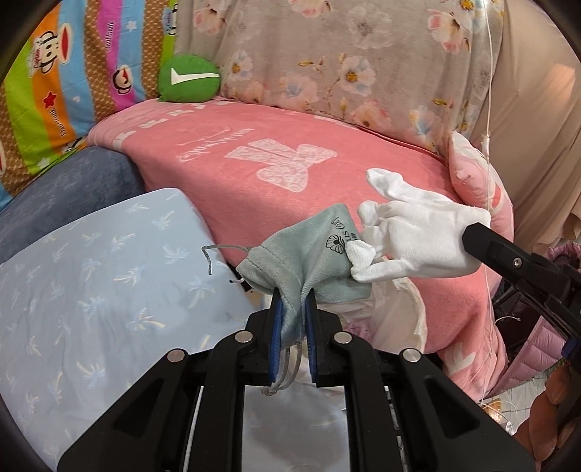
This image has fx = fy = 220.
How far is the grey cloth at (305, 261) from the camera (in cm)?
13.7
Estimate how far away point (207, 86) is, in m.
0.909
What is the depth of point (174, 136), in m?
0.551
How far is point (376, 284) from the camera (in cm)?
39.6
